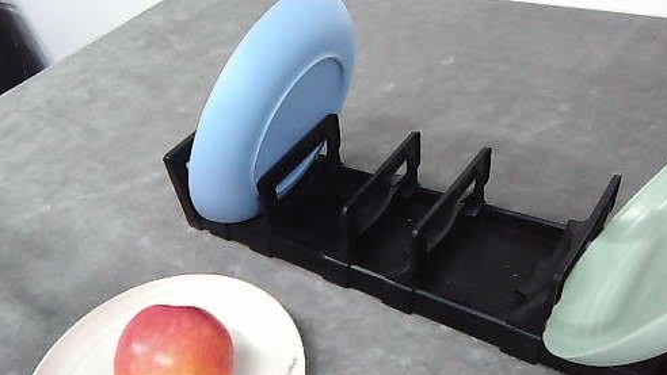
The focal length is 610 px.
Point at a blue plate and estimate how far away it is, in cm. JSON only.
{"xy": [285, 76], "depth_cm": 42.3}
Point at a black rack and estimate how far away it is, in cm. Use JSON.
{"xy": [445, 256], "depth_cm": 47.2}
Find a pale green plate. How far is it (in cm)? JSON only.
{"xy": [610, 279], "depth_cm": 39.0}
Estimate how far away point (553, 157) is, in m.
0.538
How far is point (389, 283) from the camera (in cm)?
44.5
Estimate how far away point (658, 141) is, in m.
0.525
